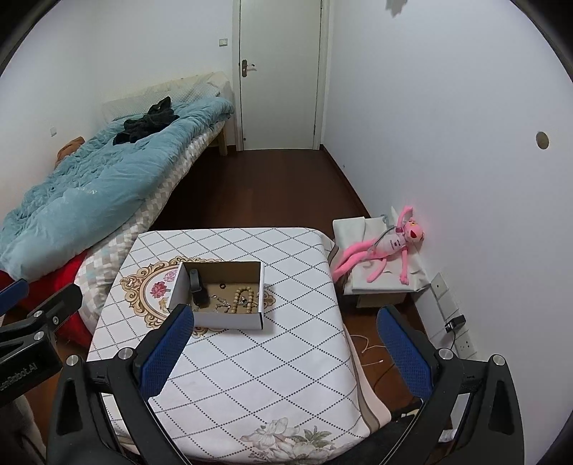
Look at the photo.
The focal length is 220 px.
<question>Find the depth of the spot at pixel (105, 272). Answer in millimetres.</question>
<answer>480</answer>
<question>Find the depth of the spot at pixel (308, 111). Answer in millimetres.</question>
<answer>2032</answer>
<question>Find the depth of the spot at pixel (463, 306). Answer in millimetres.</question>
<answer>537</answer>
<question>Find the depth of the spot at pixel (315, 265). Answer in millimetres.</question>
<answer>534</answer>
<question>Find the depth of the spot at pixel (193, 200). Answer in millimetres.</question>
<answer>1555</answer>
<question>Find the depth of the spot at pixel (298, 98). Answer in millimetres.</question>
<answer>1926</answer>
